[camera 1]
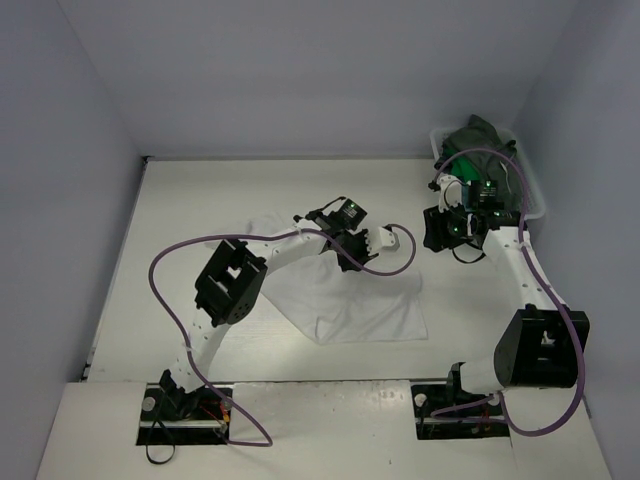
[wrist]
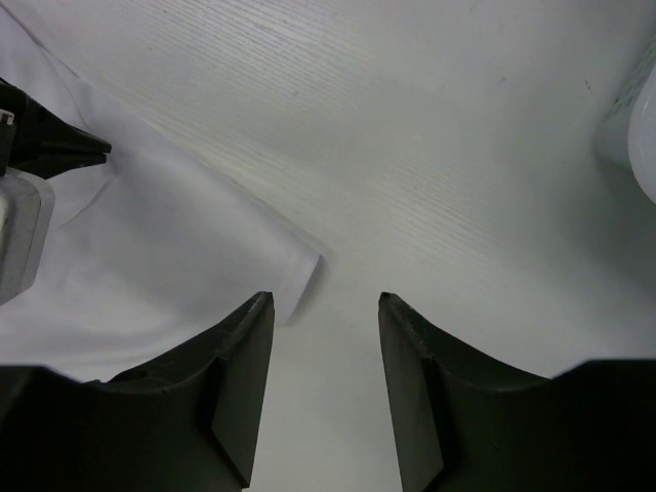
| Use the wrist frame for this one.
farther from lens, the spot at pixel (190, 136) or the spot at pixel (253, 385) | The spot at pixel (190, 136). |
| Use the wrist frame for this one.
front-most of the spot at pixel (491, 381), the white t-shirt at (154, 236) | The spot at pixel (491, 381). |
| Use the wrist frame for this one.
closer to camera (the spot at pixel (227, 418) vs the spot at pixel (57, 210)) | The spot at pixel (227, 418). |
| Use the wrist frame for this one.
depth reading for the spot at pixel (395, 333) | 11 cm. |
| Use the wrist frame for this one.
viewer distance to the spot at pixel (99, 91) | 27 cm. |
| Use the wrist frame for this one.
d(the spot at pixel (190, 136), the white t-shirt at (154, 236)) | 7 cm. |
